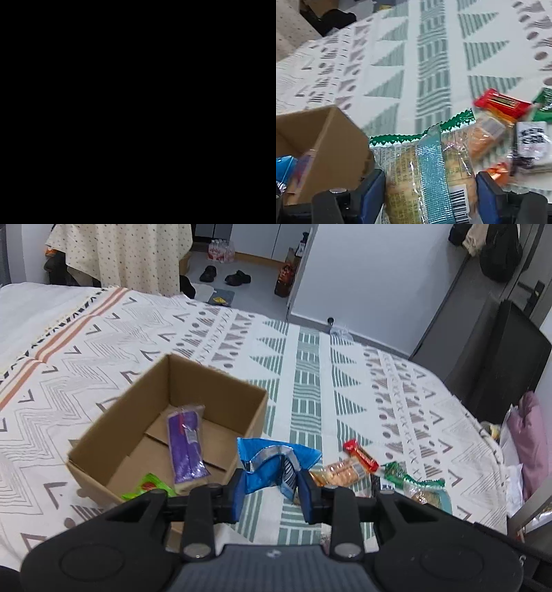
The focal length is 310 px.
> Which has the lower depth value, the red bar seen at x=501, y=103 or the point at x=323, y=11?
The red bar seen at x=501, y=103 is closer.
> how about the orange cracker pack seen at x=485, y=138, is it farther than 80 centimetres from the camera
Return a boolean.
False
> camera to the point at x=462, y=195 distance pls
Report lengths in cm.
Around 12 centimetres.
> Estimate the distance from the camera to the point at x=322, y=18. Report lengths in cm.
176 centimetres or so.
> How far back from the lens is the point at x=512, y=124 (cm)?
Close to 34 centimetres.
